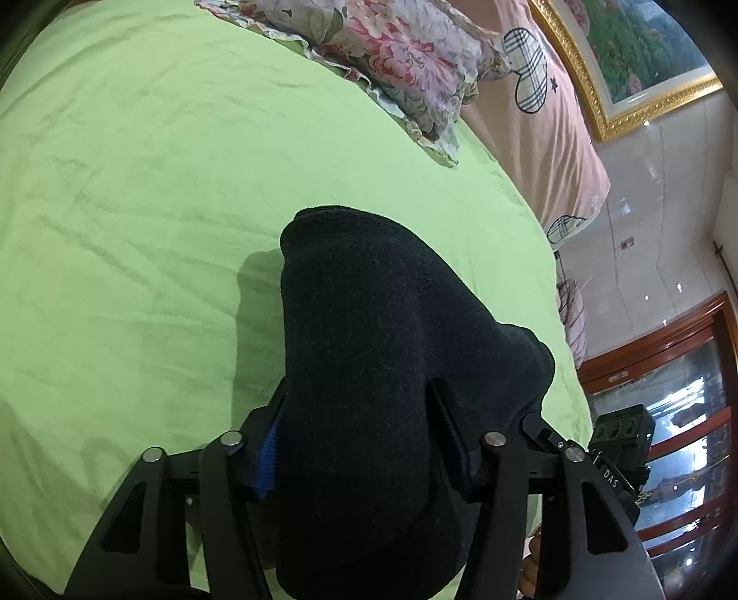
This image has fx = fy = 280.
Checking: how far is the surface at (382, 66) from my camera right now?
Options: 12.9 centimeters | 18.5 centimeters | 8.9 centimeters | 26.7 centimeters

26.7 centimeters

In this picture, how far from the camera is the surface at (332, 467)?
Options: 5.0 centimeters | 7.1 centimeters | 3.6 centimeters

7.1 centimeters

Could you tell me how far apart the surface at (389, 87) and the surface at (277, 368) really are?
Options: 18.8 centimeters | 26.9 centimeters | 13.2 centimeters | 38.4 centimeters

38.4 centimeters

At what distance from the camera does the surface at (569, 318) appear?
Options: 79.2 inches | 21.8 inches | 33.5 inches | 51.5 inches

51.5 inches

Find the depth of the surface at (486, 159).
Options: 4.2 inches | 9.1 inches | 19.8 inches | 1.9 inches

19.8 inches

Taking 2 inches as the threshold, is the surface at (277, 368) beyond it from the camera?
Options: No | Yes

Yes

